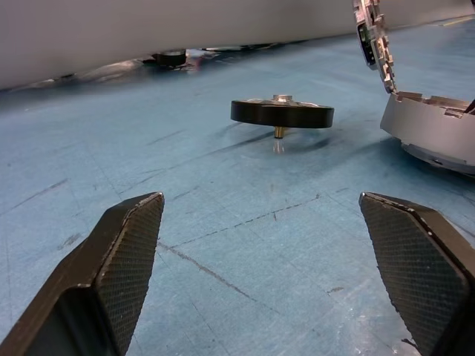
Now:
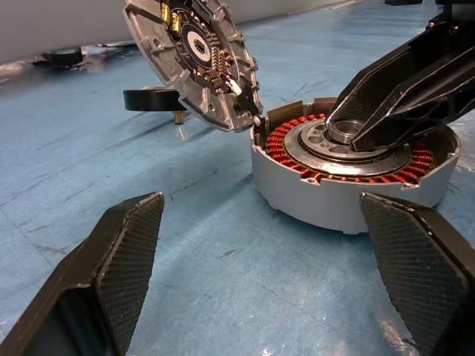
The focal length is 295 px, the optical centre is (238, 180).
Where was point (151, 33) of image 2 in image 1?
moved
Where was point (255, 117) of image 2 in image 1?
moved
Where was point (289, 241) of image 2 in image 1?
hidden
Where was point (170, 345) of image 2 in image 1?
out of view
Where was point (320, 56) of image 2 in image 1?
[431, 81]
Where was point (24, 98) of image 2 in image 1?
[135, 93]
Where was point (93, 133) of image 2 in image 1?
[197, 136]
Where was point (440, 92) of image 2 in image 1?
out of view
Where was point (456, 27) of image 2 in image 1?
out of view
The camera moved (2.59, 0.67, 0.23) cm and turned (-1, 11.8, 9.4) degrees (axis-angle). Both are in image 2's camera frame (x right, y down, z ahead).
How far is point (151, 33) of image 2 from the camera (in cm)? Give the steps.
In image 1: it moved, so can't triangulate
Depth by eye: about 11.0 cm
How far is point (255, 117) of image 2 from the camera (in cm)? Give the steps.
In image 1: it moved, so can't triangulate
Depth by eye: about 15.5 cm
